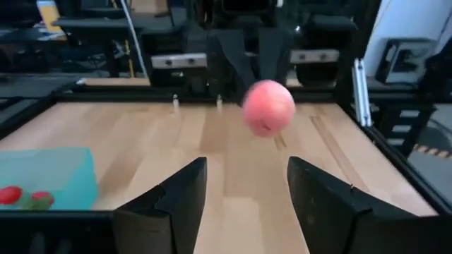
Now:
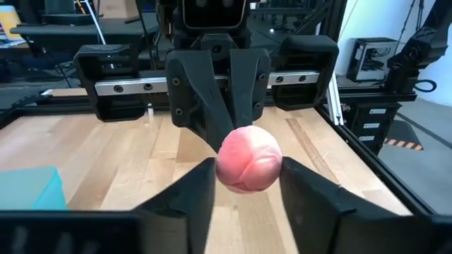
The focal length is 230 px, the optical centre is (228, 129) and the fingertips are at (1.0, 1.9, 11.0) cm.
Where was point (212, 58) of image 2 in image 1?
[244, 36]
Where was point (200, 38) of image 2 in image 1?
[234, 21]
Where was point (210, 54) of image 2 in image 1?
[243, 33]
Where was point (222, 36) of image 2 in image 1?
[254, 18]
